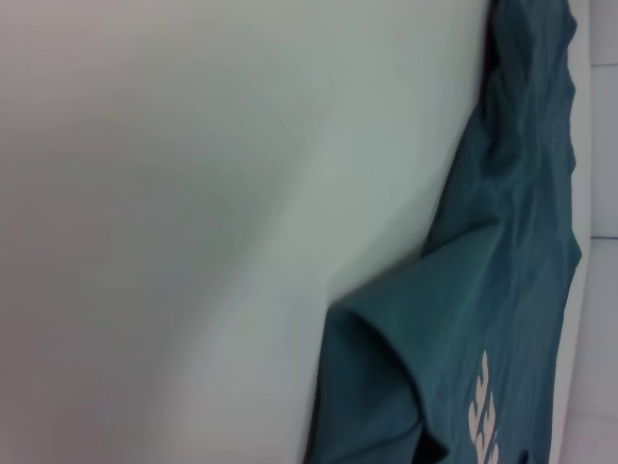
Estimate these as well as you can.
1. Checking: how far is pixel [453, 383] from my camera right now? No need to be exact.
33 cm.
2. Which has the larger depth value, pixel [43, 244] or pixel [301, 231]?
Pixel [301, 231].
3. Out of pixel [283, 452] and pixel [534, 335], which is closer in?
Pixel [283, 452].
4. How far from the camera would you say pixel [289, 386] is? No need to be exact.
18 cm.
